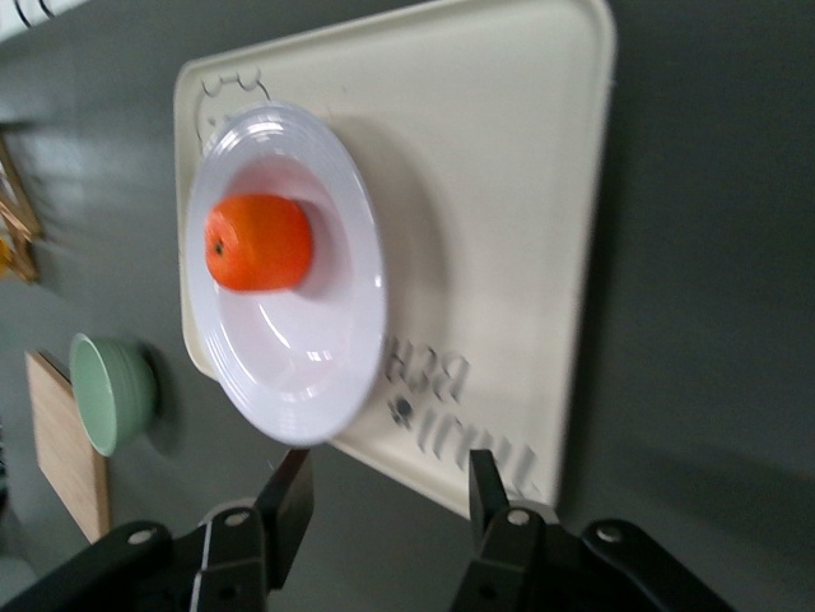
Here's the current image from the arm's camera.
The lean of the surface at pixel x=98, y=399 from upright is 65°.
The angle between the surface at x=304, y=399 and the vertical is 57°.
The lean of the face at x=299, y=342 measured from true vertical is 79°.
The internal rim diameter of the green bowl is 5.2 inches.
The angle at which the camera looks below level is 49°.
